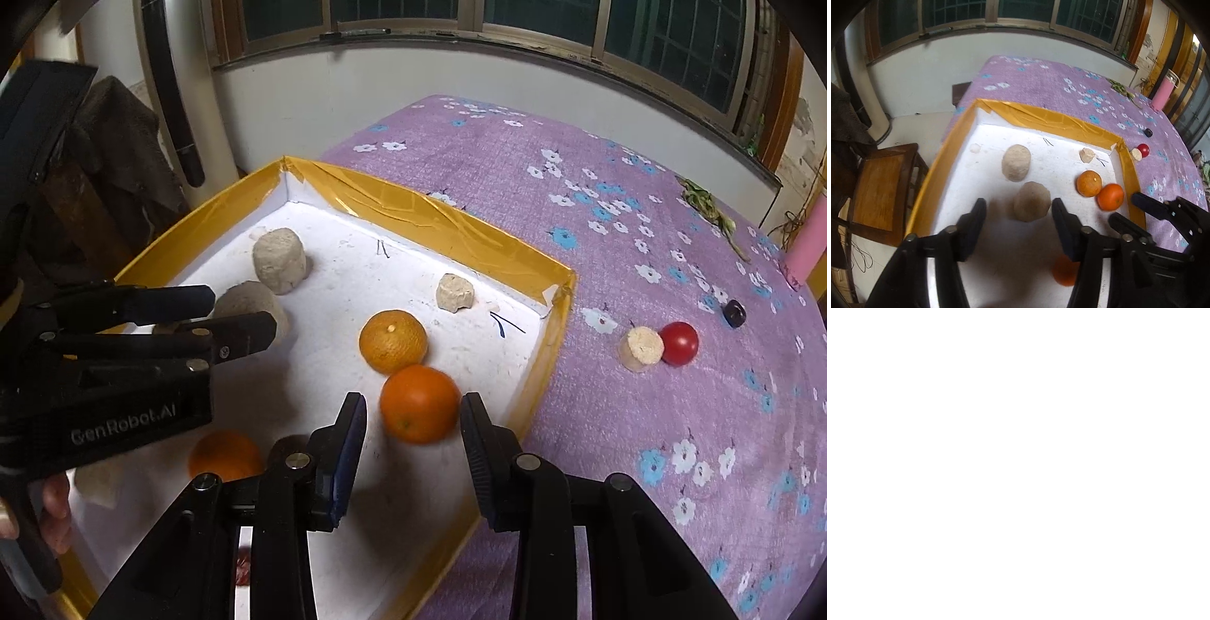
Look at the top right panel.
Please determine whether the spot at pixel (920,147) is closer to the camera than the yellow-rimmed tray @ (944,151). No
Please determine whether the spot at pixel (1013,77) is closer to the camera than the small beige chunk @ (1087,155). No
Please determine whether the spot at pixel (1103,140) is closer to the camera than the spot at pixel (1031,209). No
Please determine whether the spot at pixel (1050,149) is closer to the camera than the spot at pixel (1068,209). No
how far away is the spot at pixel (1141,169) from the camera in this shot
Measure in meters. Roughly 0.205 m
